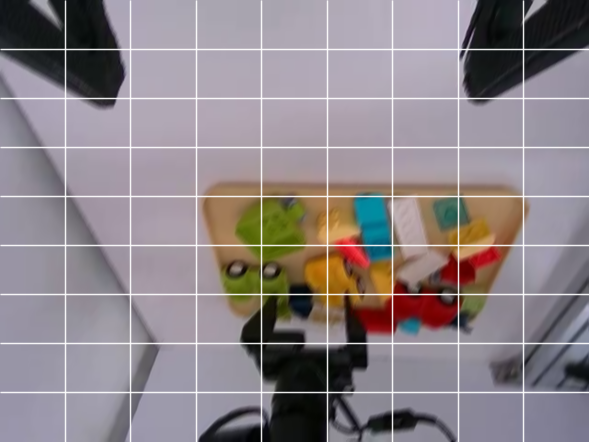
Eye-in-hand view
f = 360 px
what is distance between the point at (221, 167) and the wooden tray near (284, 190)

about 0.078 m

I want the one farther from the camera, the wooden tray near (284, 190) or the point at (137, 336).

the point at (137, 336)

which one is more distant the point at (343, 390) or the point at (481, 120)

the point at (343, 390)

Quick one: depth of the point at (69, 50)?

about 0.073 m

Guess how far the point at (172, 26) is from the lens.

about 0.320 m

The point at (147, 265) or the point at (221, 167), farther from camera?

the point at (147, 265)

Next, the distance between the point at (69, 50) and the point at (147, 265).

about 0.520 m

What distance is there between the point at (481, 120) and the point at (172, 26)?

about 0.303 m

